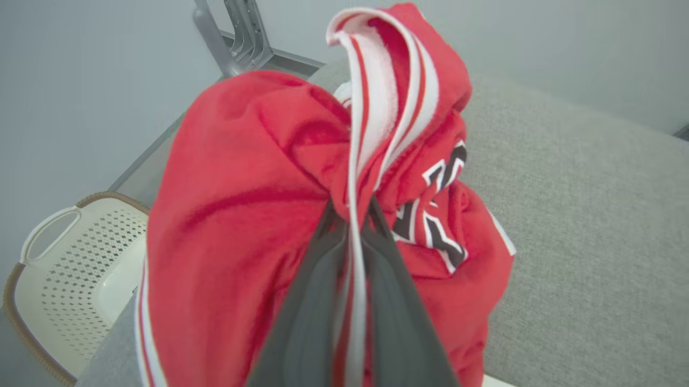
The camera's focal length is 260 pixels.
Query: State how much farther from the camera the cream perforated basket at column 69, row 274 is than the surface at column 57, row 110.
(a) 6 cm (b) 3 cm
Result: a
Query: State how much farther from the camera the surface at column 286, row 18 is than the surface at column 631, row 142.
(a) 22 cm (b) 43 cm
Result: b
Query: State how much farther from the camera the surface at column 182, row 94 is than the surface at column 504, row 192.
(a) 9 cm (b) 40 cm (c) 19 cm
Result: b
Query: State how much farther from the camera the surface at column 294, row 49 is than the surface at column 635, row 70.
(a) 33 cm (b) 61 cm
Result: a
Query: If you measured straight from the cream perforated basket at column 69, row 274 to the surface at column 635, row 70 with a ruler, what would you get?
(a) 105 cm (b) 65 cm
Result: a
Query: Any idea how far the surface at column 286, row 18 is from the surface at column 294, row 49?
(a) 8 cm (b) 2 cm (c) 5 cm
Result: a
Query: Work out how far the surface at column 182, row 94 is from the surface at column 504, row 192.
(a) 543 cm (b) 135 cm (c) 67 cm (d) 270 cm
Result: c
